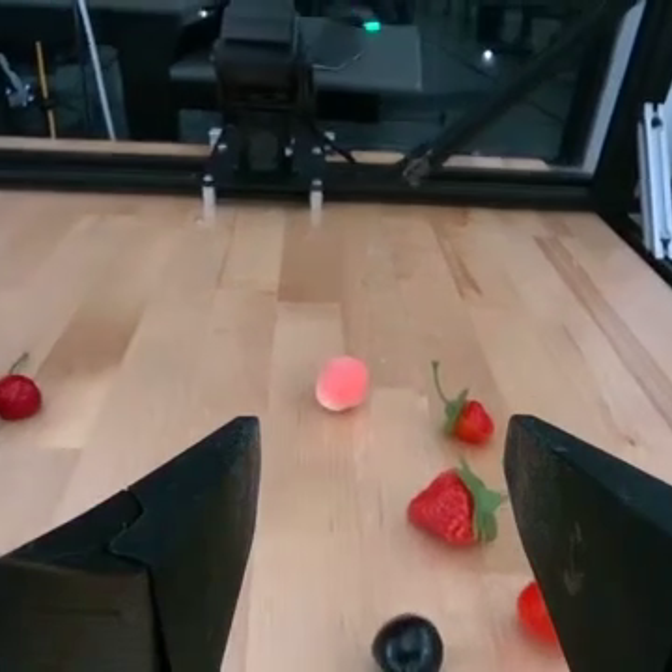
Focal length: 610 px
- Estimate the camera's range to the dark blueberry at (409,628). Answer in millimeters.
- 218 mm.
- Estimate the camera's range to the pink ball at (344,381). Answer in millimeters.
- 341 mm.
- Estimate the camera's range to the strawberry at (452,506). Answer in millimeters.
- 267 mm.
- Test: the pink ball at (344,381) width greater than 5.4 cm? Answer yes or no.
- No.
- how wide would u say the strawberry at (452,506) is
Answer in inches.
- 1.5 in.
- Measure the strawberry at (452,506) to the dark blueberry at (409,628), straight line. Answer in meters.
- 0.063 m.
